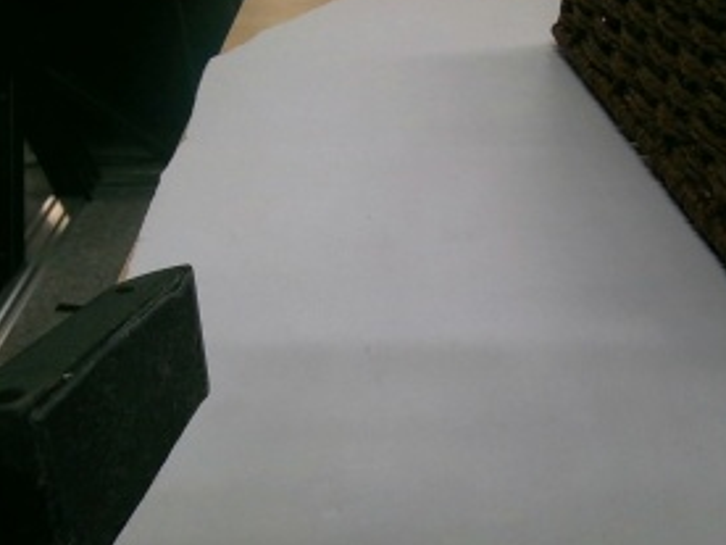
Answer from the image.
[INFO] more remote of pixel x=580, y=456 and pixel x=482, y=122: pixel x=482, y=122
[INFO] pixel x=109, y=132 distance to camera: 1514 millimeters
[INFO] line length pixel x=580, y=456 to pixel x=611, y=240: 94 millimeters
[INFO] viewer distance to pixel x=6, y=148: 1285 millimeters
